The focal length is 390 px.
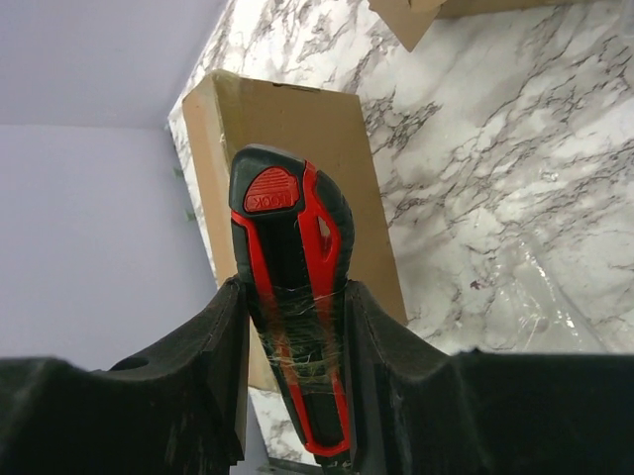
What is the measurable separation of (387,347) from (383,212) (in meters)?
0.355

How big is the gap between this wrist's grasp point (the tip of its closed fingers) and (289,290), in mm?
19

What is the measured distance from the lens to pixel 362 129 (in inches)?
16.75

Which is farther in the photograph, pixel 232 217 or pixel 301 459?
pixel 301 459

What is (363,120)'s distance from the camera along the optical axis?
429mm

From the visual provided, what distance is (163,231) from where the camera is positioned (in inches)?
31.26

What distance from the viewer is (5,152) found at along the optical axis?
26.43 inches

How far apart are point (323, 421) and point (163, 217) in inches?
28.64

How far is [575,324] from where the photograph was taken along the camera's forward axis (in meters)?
0.306

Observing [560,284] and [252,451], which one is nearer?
[560,284]

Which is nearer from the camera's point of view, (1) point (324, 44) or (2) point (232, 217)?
(2) point (232, 217)

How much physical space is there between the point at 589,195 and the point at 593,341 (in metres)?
0.114

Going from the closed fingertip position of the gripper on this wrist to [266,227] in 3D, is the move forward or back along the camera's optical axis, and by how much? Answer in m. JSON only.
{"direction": "back", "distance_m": 0.029}

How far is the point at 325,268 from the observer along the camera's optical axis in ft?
0.415

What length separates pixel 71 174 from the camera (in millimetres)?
725

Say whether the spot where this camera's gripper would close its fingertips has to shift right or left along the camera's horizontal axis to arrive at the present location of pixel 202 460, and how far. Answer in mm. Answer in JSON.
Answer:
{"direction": "left", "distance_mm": 17}

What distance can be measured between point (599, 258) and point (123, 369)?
1.075ft

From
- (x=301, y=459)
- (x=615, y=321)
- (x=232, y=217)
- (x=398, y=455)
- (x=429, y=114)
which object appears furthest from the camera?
(x=301, y=459)

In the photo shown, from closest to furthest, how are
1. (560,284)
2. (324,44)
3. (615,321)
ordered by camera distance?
(615,321), (560,284), (324,44)

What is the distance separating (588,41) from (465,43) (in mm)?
96

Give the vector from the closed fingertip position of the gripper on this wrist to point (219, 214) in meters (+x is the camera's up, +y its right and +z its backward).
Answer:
(0.041, -0.078, -0.177)

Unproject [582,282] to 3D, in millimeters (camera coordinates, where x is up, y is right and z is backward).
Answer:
(-33, 204, -297)

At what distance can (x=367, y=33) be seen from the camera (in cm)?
41.0

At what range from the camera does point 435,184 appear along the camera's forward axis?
0.379m

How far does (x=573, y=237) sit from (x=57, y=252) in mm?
752

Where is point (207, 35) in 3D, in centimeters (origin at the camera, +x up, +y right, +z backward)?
(34.4, -18.9, -64.5)

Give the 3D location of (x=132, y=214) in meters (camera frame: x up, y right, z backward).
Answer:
(0.052, -0.373, -0.767)
